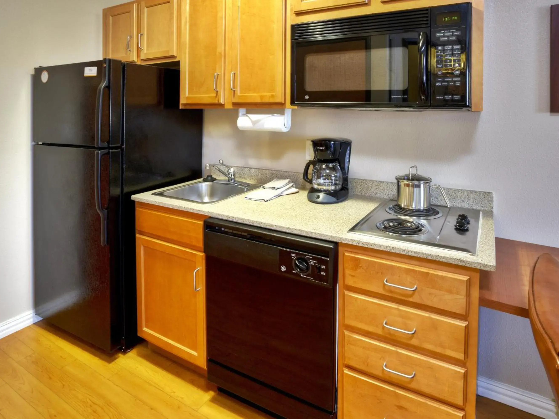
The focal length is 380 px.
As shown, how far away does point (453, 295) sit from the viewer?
1178 mm

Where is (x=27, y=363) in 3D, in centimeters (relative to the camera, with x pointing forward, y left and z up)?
(204, 132, -81)

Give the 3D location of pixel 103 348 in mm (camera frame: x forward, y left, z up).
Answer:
(2072, 942, -747)

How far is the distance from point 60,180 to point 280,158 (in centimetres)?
122

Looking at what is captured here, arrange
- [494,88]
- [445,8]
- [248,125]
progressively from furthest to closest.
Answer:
[248,125], [494,88], [445,8]

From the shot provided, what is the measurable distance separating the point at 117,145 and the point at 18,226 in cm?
93

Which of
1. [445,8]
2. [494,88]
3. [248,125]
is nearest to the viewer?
[445,8]

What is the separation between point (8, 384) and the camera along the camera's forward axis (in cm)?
188

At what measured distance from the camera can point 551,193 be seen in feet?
4.93

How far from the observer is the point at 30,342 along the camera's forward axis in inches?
87.4

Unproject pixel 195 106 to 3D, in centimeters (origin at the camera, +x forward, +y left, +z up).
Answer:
(207, 45, 55)

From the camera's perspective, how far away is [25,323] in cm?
239

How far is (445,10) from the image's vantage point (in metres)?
1.29

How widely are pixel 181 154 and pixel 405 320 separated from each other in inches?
63.5

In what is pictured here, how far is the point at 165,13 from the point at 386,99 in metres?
1.41

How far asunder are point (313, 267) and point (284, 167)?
933 mm

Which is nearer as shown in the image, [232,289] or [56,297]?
[232,289]

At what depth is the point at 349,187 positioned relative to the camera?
1973mm

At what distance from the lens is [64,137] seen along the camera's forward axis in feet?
6.78

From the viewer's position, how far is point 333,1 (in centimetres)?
156

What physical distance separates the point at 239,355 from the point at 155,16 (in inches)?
73.7

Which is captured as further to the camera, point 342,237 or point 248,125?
point 248,125
